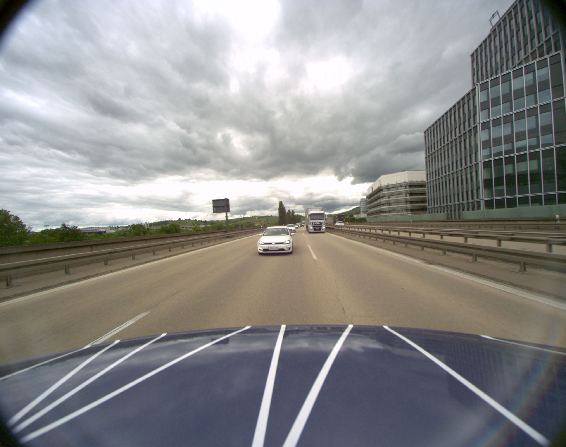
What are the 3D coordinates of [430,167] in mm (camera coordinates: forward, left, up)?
(64518, -47529, 18965)

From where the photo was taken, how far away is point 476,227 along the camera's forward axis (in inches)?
924

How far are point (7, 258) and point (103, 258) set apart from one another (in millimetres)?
2140

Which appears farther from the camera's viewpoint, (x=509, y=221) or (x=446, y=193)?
(x=446, y=193)

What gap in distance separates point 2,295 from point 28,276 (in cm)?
57

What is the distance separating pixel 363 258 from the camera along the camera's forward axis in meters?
9.00

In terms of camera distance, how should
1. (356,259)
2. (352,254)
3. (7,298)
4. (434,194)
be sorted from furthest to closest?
(434,194) → (352,254) → (356,259) → (7,298)

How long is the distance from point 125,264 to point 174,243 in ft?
16.4

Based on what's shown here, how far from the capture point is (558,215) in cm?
1609

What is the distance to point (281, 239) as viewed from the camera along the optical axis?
1145cm

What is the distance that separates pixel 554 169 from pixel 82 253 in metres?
65.6

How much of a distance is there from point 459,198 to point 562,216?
143 ft

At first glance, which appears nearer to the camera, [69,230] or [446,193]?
[446,193]

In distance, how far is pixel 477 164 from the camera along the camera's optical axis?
45325 mm

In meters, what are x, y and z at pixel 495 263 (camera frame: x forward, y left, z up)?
(5.30, -5.63, -1.00)

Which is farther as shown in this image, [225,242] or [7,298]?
[225,242]

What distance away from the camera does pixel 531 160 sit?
38.7 m

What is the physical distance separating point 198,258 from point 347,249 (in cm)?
842

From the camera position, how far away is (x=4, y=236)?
55136 mm

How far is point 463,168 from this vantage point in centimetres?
4963

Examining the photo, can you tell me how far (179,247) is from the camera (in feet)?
47.2

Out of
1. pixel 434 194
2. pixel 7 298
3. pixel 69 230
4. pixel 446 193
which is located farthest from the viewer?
pixel 69 230

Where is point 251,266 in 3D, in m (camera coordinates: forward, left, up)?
(8.03, 1.34, -1.66)
